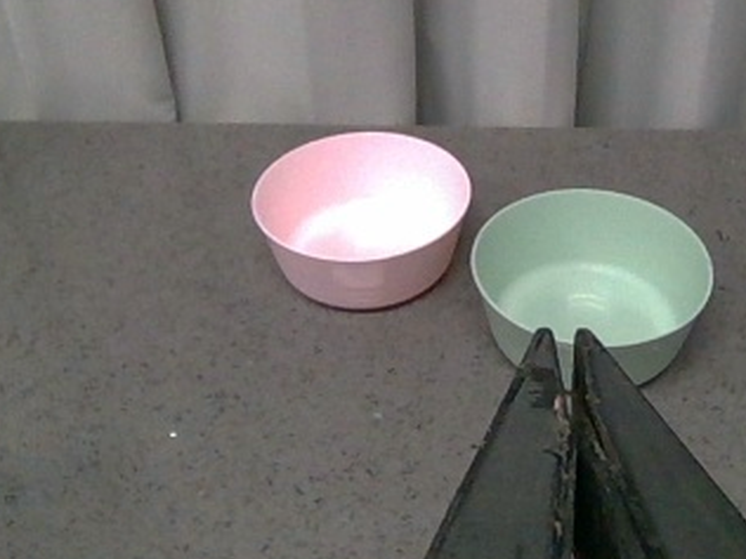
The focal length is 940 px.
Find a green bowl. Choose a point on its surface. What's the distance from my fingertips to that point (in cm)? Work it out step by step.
Where the fingertips would meet: at (535, 354), depth ~ 10.0 cm
Green bowl: at (572, 260), depth ~ 52.8 cm
Ahead = object depth - fingertip depth = 52.8 - 10.0 = 42.8 cm
Right of the fingertips ~ 5.4 cm
Down from the fingertips ~ 4.3 cm
Straight-line distance = sqrt(ahead**2 + right**2 + down**2) = sqrt(42.8**2 + 5.4**2 + 4.3**2) = 43.4 cm
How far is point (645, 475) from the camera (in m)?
0.076
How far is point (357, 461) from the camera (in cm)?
42.4
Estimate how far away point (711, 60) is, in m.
0.652
